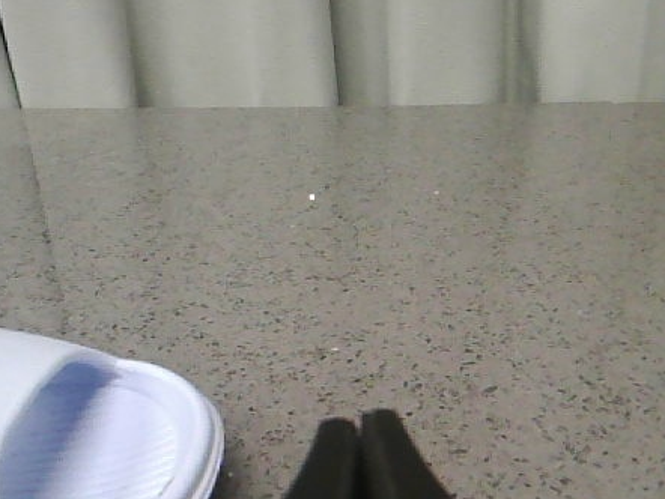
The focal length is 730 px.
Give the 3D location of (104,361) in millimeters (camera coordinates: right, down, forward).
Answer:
(-71, 35, 233)

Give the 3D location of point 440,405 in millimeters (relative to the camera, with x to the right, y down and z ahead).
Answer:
(36, 53, 247)

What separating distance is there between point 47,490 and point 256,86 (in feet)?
1.555

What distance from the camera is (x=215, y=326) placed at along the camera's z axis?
0.981ft

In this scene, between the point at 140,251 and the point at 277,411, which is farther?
the point at 140,251

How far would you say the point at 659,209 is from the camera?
391 mm

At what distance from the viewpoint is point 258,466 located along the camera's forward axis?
0.226 m

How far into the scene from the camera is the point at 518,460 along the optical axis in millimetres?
221

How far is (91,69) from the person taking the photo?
624mm

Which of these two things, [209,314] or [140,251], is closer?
[209,314]

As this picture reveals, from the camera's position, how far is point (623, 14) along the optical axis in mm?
568

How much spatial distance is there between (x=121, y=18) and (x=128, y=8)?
0.41 inches

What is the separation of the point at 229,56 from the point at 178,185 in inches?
7.90

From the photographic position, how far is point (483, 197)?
0.418 m

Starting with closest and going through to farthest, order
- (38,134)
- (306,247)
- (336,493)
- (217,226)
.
(336,493) → (306,247) → (217,226) → (38,134)

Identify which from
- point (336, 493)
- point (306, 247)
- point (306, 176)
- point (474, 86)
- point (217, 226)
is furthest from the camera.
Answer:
point (474, 86)

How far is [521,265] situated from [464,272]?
2.8cm

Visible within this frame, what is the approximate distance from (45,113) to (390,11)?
288 millimetres

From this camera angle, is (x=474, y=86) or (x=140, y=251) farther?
(x=474, y=86)

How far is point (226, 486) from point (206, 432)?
0.029m

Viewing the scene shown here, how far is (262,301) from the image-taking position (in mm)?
317

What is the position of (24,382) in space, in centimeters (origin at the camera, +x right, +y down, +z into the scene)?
(-8.1, 3.5, 19.7)

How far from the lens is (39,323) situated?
1.008 feet
